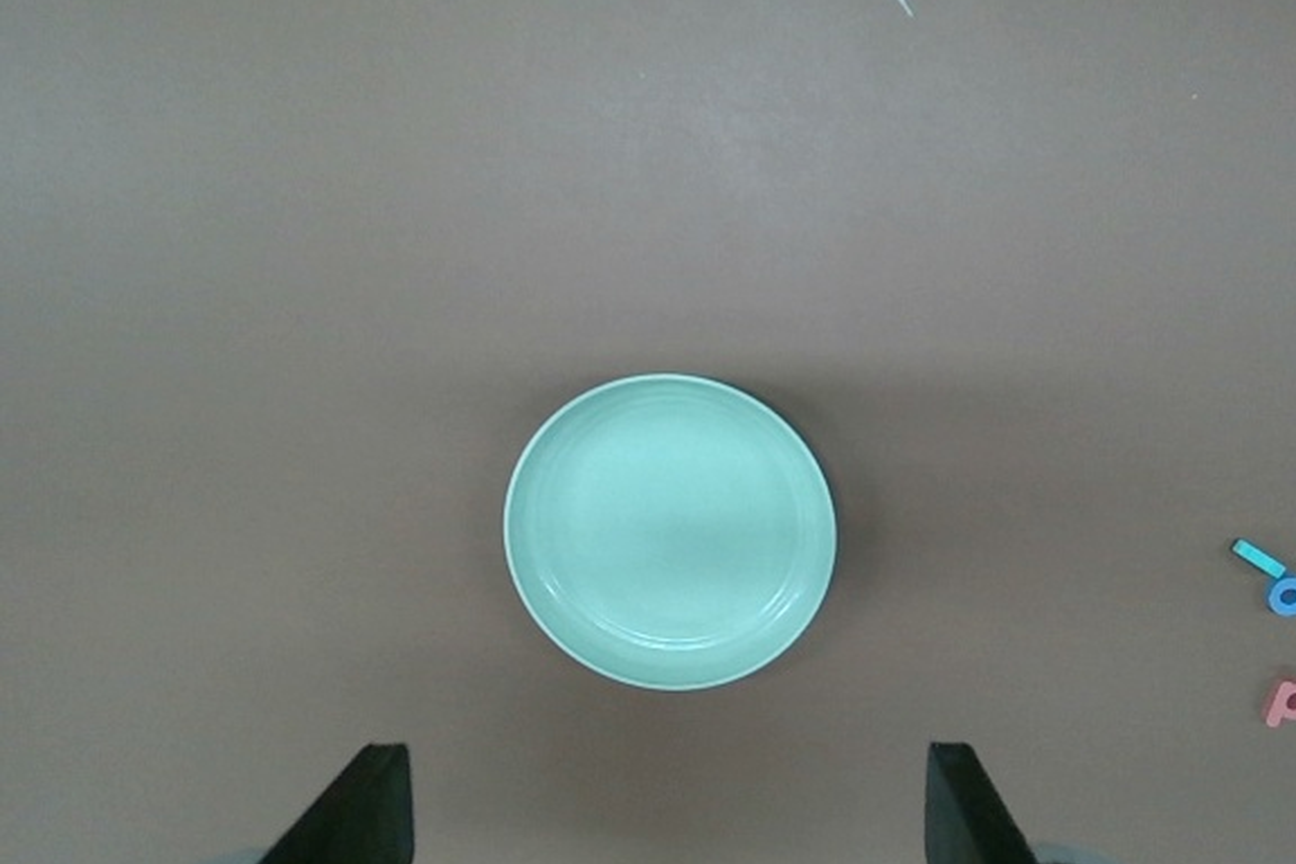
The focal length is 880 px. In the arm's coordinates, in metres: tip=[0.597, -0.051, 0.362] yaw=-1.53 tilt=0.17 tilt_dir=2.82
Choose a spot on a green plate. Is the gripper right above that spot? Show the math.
Green plate: pixel (667, 529)
Going straight down, the gripper lands at: (746, 392)
Offset right in the picture ≈ -0.051 m
Offset up in the picture ≈ -0.089 m
Picture right, in the arm's axes = (cos(yaw), sin(yaw)) = (cos(-1.53), sin(-1.53)) = (0.041, -0.999)
Picture up, in the arm's axes = (-sin(yaw), cos(yaw)) = (0.999, 0.041)
Move = offset right * picture right + offset up * picture up = -0.051 * (0.041, -0.999) + (-0.089) * (0.999, 0.041) = (-0.091, 0.047) m
Goal = tip + move = (0.597, -0.051) + (-0.091, 0.047) = (0.506, -0.004) m
Length of the move = sqrt((-0.091)^2 + 0.047^2) = 0.102 m
Lined up (within 0.02 m)? 0.102 >= 0.02, so no
